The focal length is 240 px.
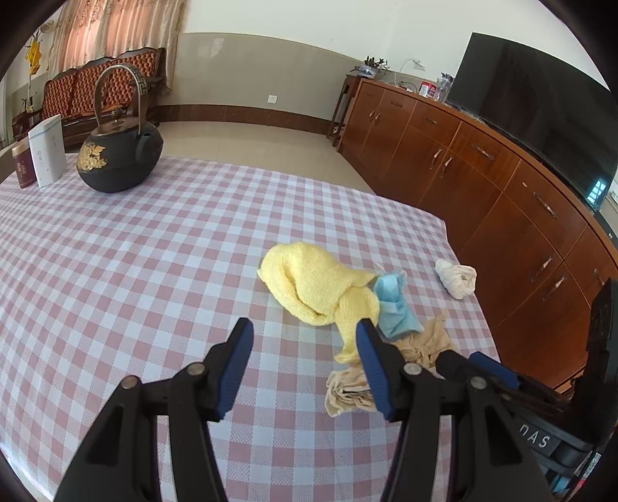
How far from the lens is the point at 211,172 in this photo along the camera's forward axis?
1.128ft

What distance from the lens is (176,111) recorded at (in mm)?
1795

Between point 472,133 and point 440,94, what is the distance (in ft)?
2.39

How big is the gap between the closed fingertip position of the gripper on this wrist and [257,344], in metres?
0.06

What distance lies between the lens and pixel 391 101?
1239mm

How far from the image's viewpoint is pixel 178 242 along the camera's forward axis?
0.748 feet

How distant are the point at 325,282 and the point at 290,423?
4.16 inches

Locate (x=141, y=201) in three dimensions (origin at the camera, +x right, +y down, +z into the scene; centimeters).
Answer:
(-21.7, -8.4, 25.9)

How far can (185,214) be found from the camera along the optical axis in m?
0.26

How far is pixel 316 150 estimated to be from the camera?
1.92 meters

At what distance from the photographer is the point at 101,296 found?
0.519 feet

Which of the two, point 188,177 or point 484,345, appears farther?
point 188,177

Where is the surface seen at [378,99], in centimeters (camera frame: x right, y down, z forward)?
(56.6, -120.6, 136.3)

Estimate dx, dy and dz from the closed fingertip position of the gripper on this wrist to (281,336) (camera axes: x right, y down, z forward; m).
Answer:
(-0.016, 0.025, 0.055)

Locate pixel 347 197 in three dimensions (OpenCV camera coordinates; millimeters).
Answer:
(76, -109, 378)

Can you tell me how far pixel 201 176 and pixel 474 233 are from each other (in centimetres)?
103.5

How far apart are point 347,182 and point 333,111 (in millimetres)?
1234

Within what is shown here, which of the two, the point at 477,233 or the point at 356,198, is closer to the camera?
the point at 356,198

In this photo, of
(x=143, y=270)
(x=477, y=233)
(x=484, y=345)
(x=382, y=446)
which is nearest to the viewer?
(x=382, y=446)

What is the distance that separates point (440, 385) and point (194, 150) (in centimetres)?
183.7

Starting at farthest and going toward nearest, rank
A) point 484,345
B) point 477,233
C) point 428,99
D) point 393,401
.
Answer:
point 428,99, point 477,233, point 484,345, point 393,401

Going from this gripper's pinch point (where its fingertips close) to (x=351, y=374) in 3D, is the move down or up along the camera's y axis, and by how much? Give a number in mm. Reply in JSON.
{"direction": "down", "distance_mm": 34}

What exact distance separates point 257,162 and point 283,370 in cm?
155.1

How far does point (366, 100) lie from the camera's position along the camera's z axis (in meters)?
1.50

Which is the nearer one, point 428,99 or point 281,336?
point 281,336

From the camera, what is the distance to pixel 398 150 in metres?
1.26

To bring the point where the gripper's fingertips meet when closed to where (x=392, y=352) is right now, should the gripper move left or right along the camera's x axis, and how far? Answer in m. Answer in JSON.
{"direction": "right", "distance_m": 0.038}
